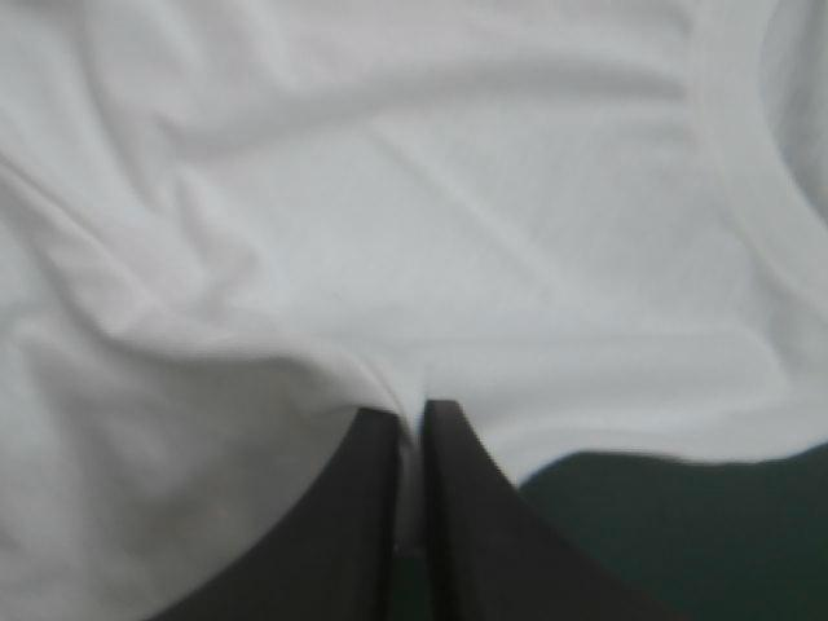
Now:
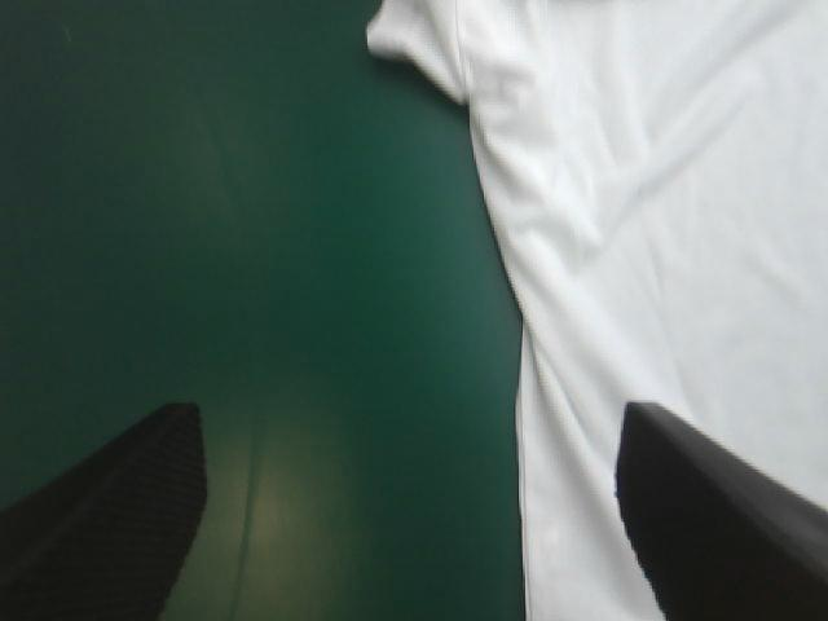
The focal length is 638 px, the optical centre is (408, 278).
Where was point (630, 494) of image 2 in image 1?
on the gripper
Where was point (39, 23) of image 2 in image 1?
out of view
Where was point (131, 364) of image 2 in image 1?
out of view
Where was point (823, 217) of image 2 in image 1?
out of view
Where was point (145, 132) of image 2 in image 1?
out of view
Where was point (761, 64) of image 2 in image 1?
out of view
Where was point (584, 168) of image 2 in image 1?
out of view
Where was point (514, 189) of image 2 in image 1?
out of view
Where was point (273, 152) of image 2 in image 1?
out of view
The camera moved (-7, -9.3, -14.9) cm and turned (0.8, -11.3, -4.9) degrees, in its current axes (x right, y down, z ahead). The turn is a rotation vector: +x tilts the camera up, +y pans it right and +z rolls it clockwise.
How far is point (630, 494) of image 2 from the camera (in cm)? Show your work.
Match in image 1: it moves with the camera, so can't triangulate
Depth by eye ≈ 11.4 cm
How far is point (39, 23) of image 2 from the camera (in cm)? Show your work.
Match in image 1: out of view, so can't triangulate
Depth by eye ≈ 47.7 cm
